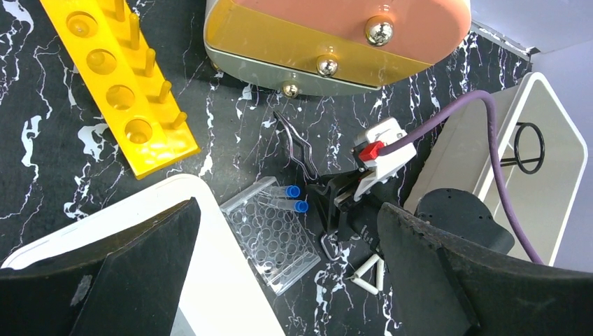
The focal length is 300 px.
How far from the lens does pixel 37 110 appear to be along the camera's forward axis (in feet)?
0.996

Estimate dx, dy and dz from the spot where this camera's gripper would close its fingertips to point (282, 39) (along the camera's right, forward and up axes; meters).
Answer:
(-0.005, 0.115, 0.133)

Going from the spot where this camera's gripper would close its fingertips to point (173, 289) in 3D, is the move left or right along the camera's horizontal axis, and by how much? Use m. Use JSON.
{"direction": "left", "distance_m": 0.045}

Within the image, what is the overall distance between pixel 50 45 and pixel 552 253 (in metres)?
0.722

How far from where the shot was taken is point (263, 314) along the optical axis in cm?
39.7

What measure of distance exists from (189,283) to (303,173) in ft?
0.678

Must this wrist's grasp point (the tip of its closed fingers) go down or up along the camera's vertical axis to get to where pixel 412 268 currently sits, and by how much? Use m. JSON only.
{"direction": "down", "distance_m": 0.017}

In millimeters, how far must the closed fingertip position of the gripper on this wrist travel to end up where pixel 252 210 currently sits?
243

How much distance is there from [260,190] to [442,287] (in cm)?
30.1

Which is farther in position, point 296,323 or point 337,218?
point 296,323

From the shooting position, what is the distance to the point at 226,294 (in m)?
0.374

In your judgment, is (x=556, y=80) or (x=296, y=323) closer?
(x=296, y=323)

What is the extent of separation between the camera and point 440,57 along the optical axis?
287mm

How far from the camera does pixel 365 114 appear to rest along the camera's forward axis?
49.0 cm

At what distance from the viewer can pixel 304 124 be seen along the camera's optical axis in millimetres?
440

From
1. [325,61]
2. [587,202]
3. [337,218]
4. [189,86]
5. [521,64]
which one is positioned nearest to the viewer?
[325,61]

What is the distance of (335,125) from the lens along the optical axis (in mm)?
464

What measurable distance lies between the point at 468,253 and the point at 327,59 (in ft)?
0.792

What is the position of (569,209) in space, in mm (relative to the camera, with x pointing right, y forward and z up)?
(457, 489, -63)

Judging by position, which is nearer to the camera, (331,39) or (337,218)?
(331,39)

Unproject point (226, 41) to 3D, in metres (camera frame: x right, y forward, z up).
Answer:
(-0.059, 0.274, 0.118)

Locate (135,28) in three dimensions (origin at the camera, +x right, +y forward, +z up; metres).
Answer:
(-0.152, 0.291, 0.139)

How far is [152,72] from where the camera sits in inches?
12.90

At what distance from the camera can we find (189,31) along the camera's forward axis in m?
0.371

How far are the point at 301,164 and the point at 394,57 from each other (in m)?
0.194

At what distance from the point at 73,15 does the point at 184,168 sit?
0.592 ft

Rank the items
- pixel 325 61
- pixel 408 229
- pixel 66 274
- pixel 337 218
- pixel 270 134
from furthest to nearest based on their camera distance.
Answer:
pixel 270 134
pixel 337 218
pixel 325 61
pixel 408 229
pixel 66 274
